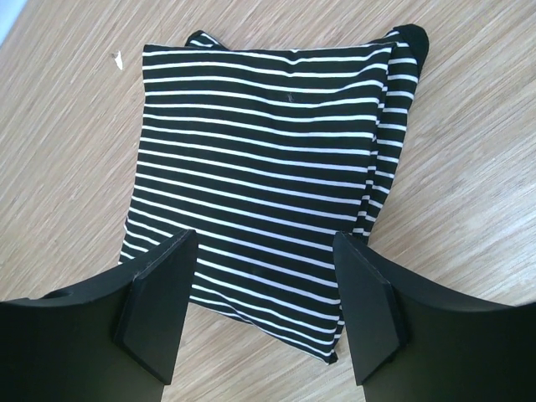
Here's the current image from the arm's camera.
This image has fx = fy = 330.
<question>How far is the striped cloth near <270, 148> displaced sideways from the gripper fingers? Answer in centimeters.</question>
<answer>0.3 cm right</answer>
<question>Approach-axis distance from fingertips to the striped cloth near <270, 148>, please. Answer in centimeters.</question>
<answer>Around 7.9 cm</answer>
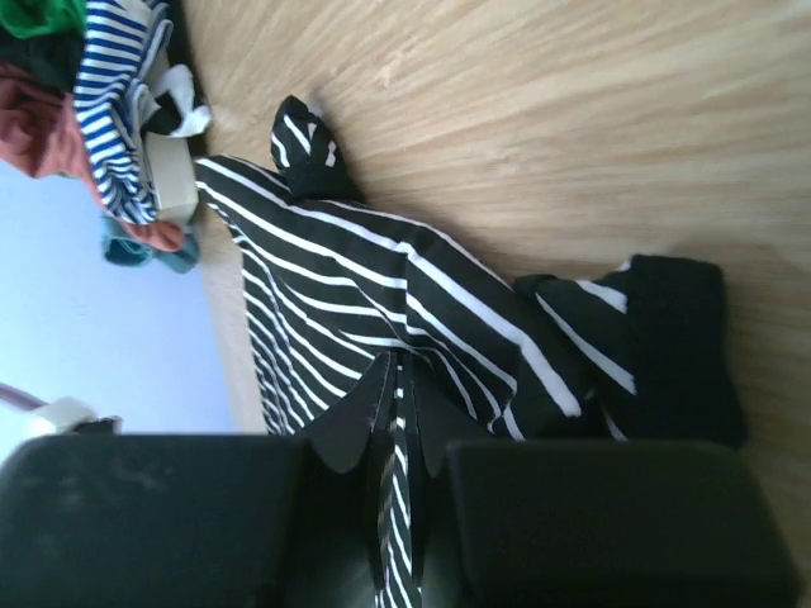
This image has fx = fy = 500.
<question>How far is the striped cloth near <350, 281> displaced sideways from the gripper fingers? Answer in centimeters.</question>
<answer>1.4 cm left</answer>
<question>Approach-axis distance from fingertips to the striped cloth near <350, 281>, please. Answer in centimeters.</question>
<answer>Around 1.6 cm</answer>
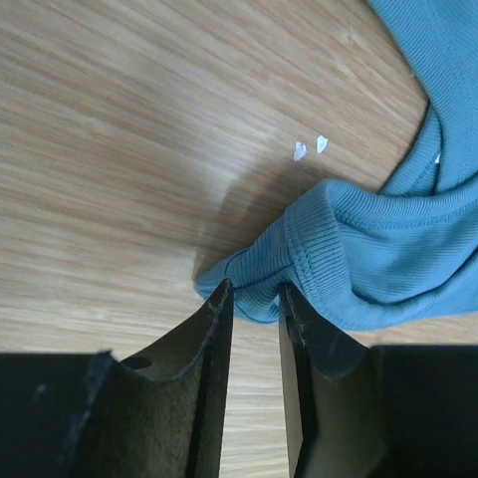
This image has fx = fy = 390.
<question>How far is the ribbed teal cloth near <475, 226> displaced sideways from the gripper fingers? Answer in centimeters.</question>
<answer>11.9 cm right</answer>
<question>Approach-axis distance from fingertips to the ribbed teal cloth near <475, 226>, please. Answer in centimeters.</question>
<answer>Around 6.1 cm</answer>
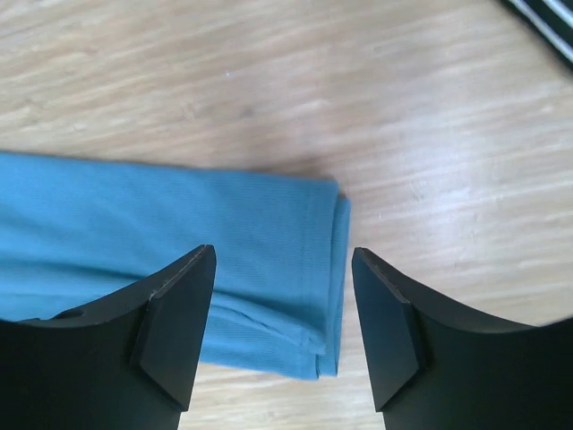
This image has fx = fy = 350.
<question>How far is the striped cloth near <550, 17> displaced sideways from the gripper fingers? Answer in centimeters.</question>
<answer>12.6 cm right</answer>
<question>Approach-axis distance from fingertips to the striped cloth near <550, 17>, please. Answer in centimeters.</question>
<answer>Around 9.6 cm</answer>
